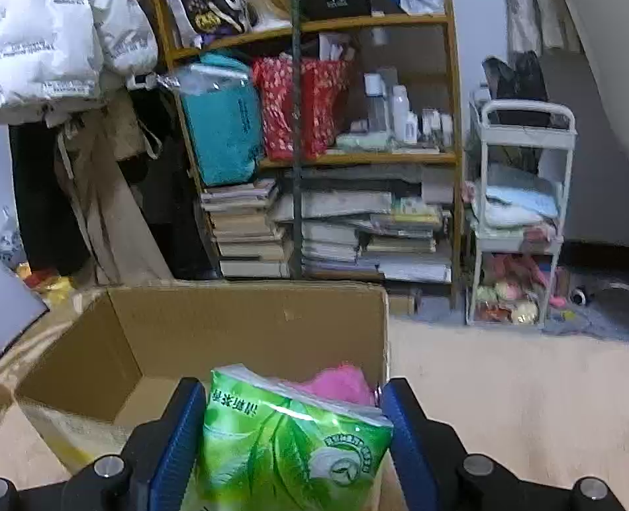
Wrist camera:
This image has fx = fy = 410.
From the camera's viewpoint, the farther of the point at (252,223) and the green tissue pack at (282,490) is the point at (252,223).
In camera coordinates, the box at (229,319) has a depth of 13 inches.
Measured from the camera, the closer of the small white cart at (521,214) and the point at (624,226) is the small white cart at (521,214).
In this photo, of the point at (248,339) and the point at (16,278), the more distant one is the point at (16,278).
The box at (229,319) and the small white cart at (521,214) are 27 inches apart.
